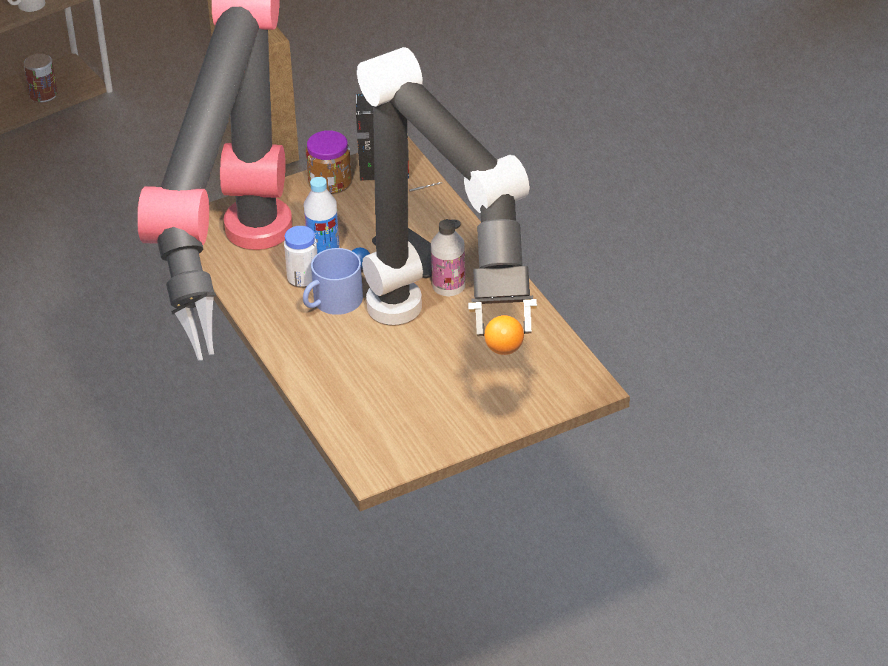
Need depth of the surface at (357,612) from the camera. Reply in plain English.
Looks like 492 cm.
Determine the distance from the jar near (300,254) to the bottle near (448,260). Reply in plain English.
My estimate is 28 cm.
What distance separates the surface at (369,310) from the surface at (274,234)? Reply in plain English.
My estimate is 28 cm.
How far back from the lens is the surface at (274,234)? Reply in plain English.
About 452 cm.
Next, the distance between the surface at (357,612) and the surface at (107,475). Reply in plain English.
roughly 69 cm
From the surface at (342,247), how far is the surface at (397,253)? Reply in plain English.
Best guess: 28 cm.
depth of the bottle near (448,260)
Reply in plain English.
About 437 cm.
